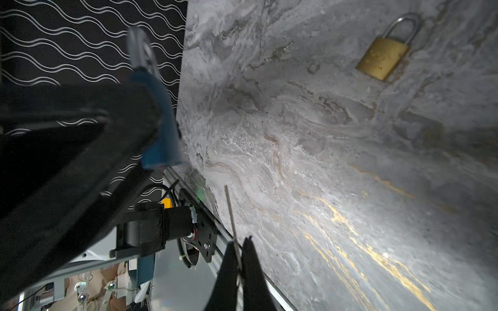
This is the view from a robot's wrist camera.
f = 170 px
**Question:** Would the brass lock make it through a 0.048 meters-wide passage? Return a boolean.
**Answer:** true

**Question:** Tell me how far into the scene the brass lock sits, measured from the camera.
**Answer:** 0.131 meters from the camera.

